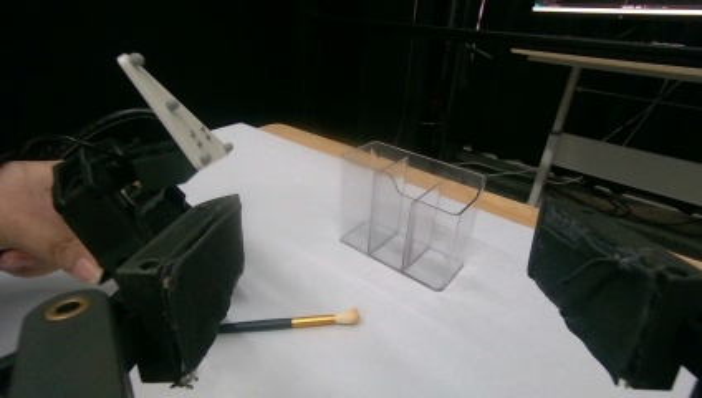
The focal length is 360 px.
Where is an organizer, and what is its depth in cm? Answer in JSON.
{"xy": [411, 199], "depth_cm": 31.6}
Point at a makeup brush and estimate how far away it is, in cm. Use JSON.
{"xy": [346, 317], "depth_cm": 29.5}
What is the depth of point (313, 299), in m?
0.324
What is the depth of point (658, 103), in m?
1.539
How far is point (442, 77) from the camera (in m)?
1.870
